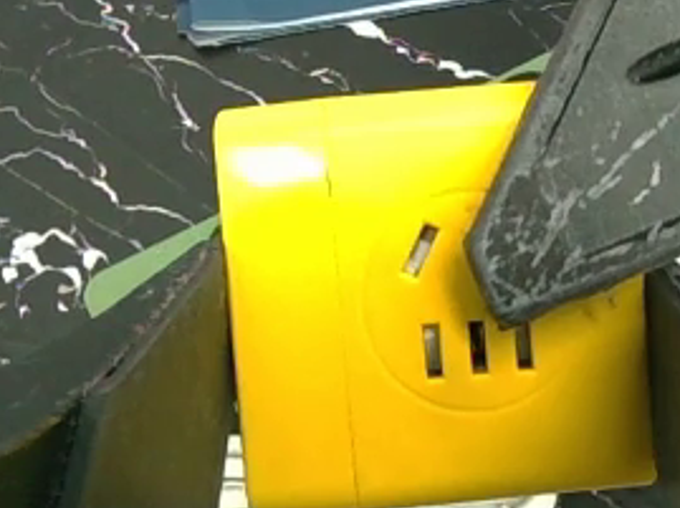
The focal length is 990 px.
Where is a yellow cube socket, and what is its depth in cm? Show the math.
Position in the image: (385, 387)
Edges: (416, 92), (454, 500)
Apparent size = √((454 - 416)² + (500 - 92)²) = 410 px
Actual size ≈ 5.6 cm
Distance from the camera = focal length · actual size / apparent size = 990 · 5.6 / 410 = 13.5 cm
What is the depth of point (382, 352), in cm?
13.3
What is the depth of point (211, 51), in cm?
49.1
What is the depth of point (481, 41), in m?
0.49
